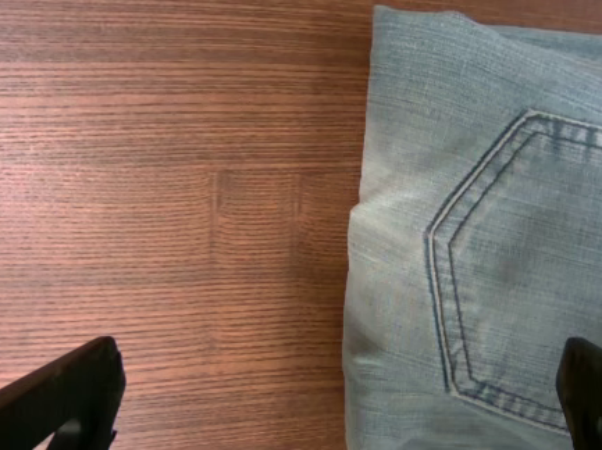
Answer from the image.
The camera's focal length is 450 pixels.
sideways offset of the denim seen at (570, 213) from fingertips	95 millimetres to the right
gripper advance to level with the denim seen at (570, 213)	94 millimetres
